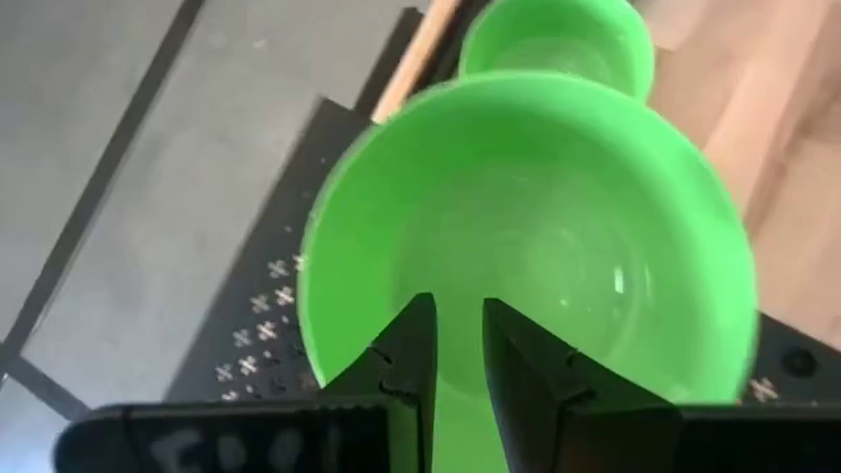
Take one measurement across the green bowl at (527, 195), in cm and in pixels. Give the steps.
Actual span: about 12.0 cm
Edges: (302, 330), (729, 200)
Span in pixels = sqrt((729 - 302)^2 + (330 - 200)^2) = 446 px
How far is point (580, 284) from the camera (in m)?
0.147
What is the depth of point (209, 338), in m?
0.174
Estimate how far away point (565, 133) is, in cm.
12.7
